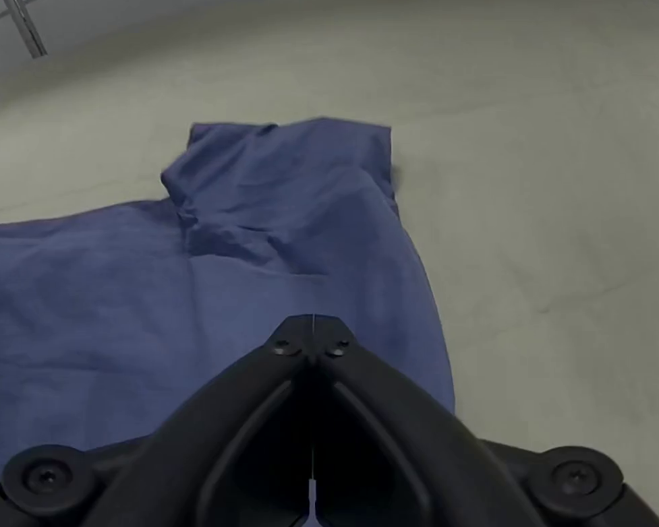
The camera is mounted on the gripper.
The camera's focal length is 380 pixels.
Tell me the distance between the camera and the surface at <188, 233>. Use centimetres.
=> 27.0 centimetres.
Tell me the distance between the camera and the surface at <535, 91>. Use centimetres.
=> 33.3 centimetres.
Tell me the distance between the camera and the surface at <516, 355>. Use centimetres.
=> 21.3 centimetres.
